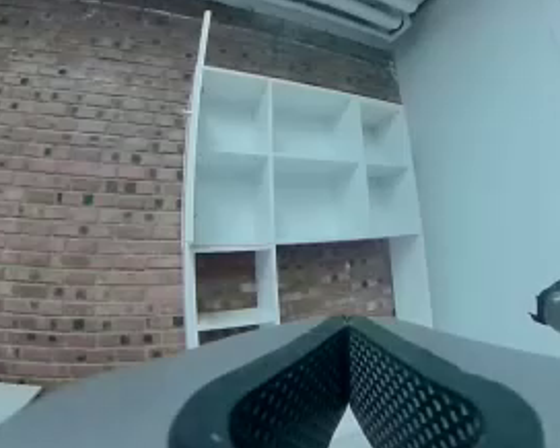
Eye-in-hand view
The surface at column 293, row 305 — depth?

1.44 metres

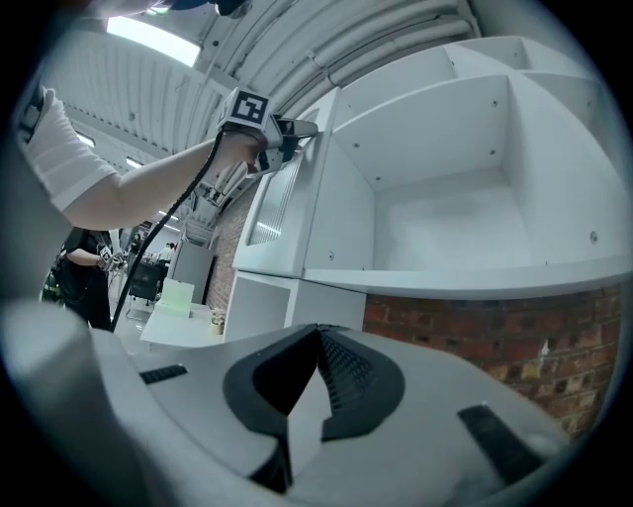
The surface at column 232, row 219 — depth?

2.01 metres

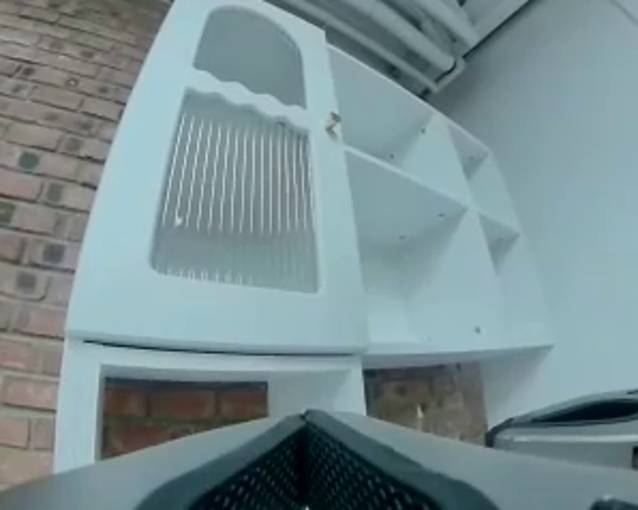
The surface at column 493, row 178 — depth?

0.96 metres

